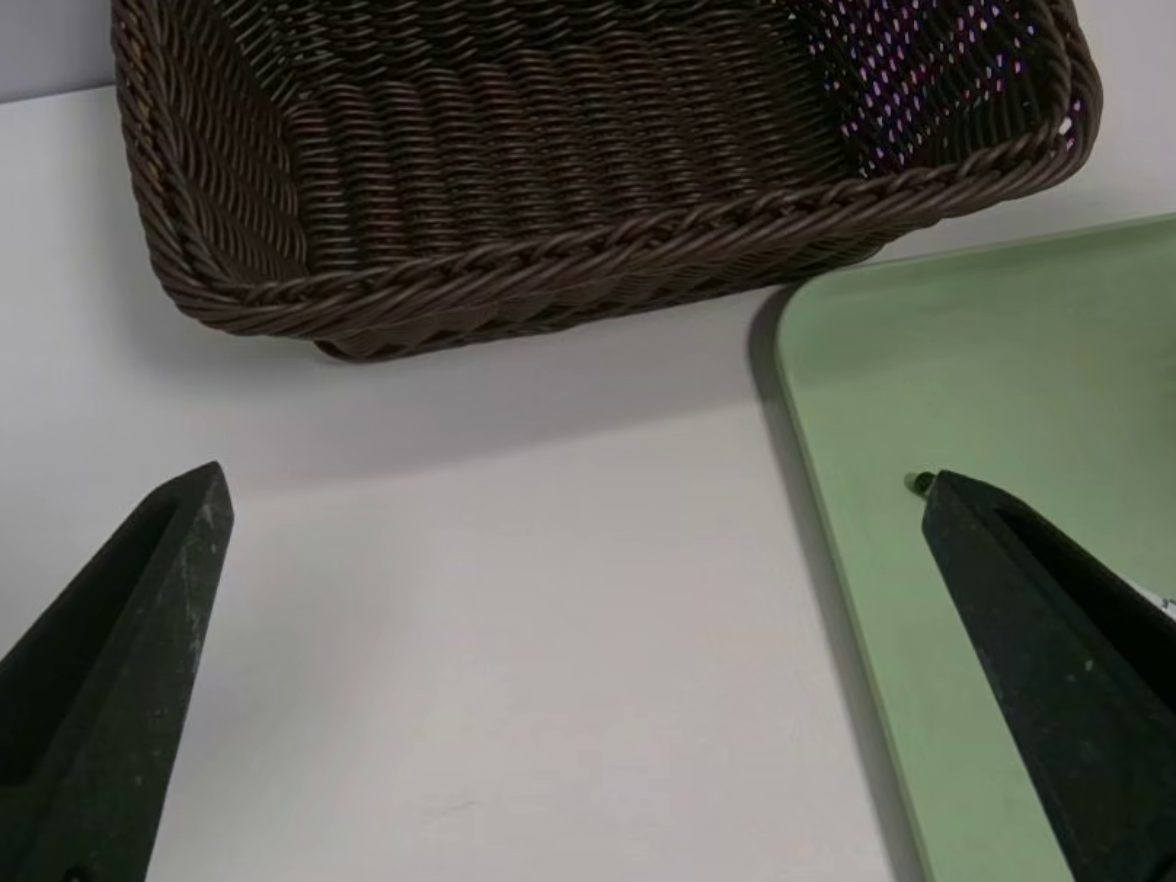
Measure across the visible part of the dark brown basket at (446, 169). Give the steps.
True span ~ 28.4 cm
Edges: (133, 178), (1064, 178)
Apparent span = 1064 - 133 = 931 px
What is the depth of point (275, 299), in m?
0.27
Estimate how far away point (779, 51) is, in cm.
40.7
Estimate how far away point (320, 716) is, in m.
0.33
